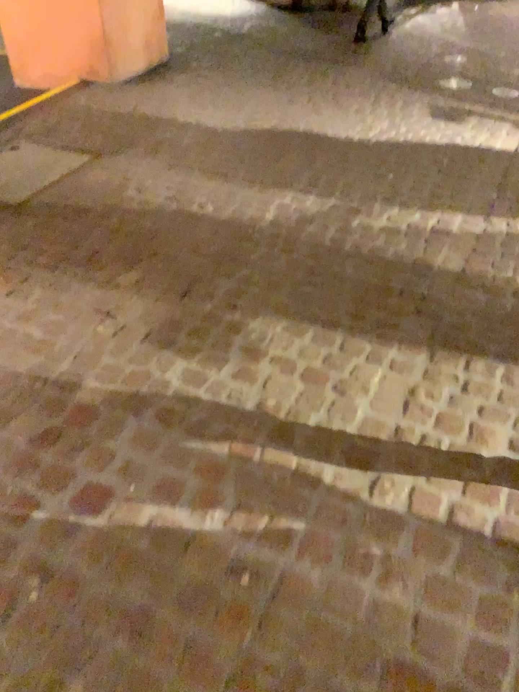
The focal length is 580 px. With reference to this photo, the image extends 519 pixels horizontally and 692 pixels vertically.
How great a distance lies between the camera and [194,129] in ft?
12.9

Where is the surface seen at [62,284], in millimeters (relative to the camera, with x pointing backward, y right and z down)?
(-2342, -795, -222)

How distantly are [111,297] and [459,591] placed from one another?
1.59 metres

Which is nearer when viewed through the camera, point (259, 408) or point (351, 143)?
point (259, 408)

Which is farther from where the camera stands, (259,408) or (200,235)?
(200,235)

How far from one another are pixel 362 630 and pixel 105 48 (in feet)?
15.2

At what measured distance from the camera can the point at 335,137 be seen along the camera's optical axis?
3918 millimetres

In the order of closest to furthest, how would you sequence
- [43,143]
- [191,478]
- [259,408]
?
[191,478], [259,408], [43,143]

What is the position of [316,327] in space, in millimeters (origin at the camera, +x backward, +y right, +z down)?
(-2176, 218, -43)

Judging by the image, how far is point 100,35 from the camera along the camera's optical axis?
4.49 m

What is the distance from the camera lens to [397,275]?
2484 mm

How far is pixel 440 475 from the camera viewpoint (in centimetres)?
162

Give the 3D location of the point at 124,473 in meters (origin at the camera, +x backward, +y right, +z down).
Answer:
(-1.58, -0.37, 0.37)

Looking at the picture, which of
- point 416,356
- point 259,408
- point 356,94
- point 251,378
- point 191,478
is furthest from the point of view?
point 356,94

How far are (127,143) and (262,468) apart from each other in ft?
9.02

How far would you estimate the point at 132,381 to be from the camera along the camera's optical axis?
189cm

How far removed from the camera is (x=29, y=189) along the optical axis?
10.2 feet

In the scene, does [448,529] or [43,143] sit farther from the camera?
[43,143]

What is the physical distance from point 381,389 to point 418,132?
2.83 m

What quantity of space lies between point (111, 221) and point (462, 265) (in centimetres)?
165

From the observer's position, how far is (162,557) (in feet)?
4.53

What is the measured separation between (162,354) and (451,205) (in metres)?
1.90

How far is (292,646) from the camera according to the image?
1.23m
